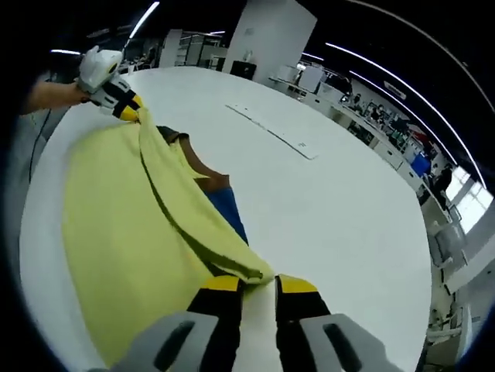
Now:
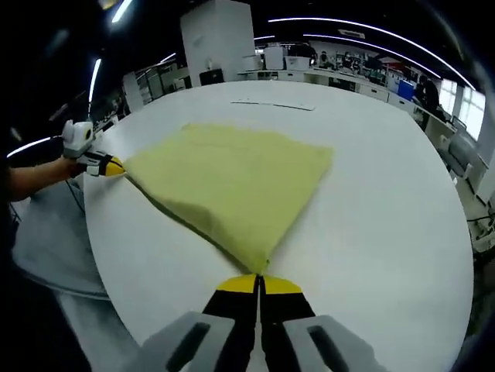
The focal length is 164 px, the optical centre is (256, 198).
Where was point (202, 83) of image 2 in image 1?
[231, 71]
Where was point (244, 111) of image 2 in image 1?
[225, 123]
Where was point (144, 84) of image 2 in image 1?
[185, 46]
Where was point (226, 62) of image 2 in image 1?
[264, 61]
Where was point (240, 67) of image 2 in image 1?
[274, 72]
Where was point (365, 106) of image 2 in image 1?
[377, 176]
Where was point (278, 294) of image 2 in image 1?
on the gripper
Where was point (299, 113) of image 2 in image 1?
[289, 158]
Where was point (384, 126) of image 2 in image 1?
[388, 219]
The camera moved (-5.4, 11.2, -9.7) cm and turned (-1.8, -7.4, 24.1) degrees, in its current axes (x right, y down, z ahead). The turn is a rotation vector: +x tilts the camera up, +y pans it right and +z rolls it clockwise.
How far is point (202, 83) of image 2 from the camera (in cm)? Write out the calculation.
In image 1: (231, 71)
Lens distortion: too large to triangulate
Depth ≈ 216.9 cm
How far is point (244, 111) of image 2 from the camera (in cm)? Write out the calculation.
In image 1: (225, 123)
Lens distortion: too large to triangulate
Depth ≈ 41.6 cm
